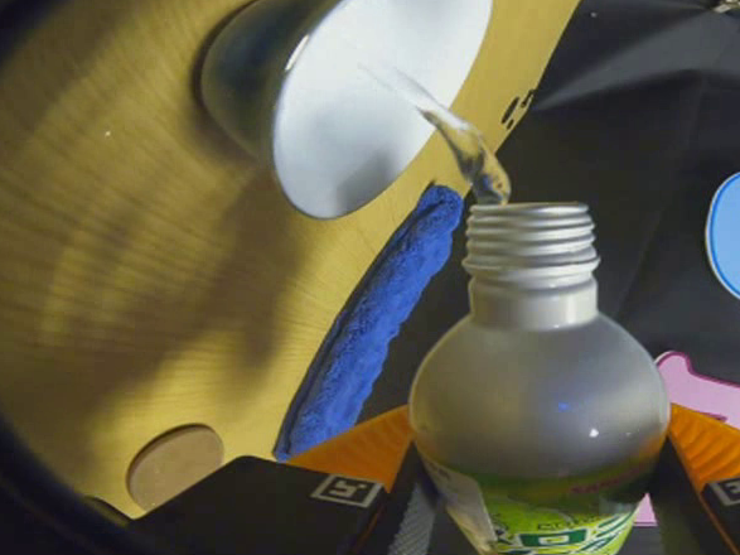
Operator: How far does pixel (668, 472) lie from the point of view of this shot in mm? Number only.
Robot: 70
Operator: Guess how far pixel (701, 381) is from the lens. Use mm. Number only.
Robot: 346
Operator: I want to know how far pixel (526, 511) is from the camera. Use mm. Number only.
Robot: 78
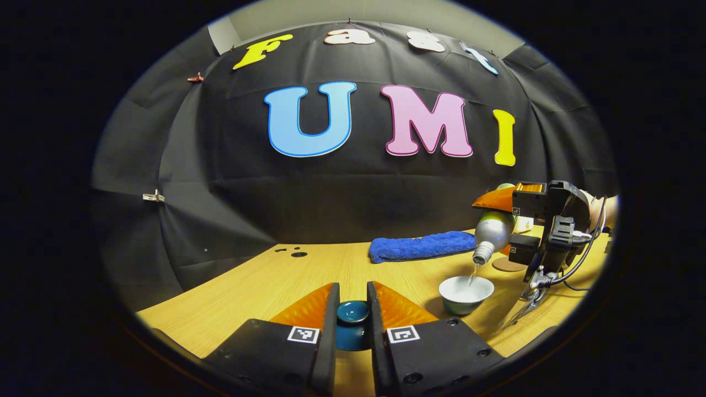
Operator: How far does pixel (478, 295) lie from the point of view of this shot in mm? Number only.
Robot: 164
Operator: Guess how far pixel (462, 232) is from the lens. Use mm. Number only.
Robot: 531
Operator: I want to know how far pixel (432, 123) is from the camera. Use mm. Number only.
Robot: 537
